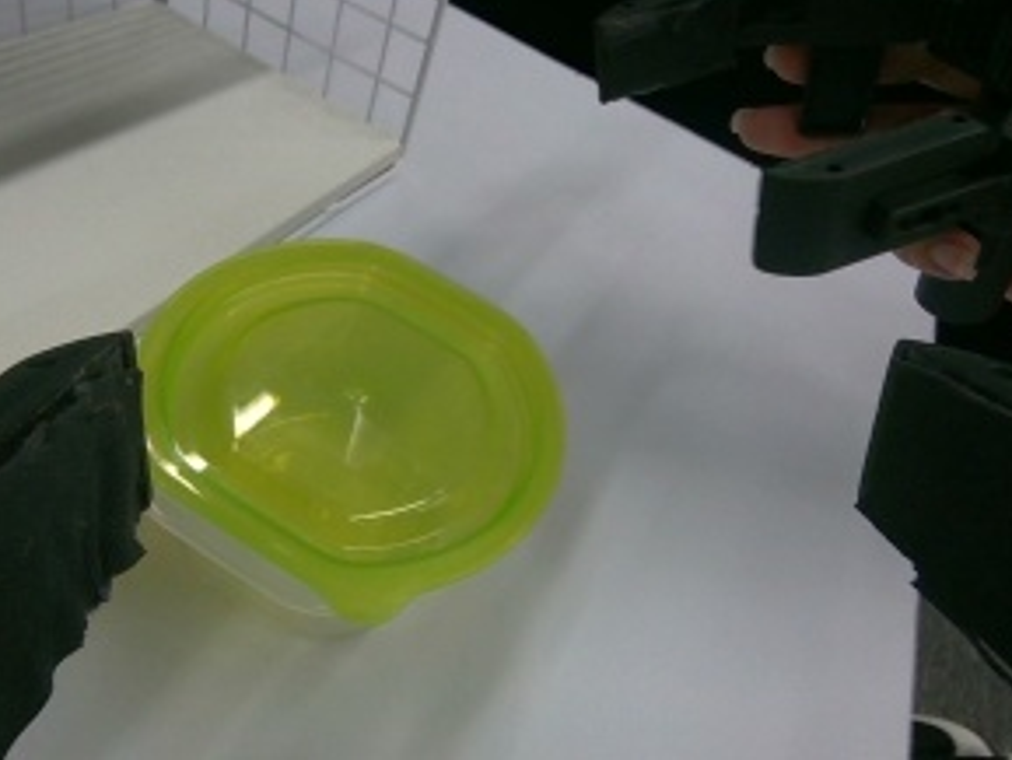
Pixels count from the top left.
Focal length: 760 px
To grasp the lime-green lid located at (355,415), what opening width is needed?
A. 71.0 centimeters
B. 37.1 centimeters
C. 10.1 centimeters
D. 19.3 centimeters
C
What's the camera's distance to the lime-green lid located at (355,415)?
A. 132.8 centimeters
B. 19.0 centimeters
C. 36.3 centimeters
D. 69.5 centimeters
B
